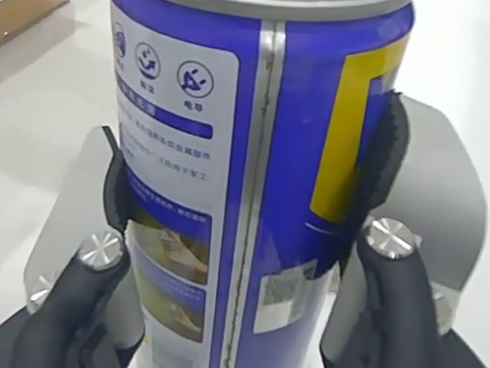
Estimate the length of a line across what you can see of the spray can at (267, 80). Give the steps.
Actual span ≈ 5.6 cm
Edge pixels: (115, 80), (395, 80)
Span in the image = 395 − 115 = 280 px
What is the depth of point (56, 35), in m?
0.360
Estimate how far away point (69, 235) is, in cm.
9.1
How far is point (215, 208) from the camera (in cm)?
9.6
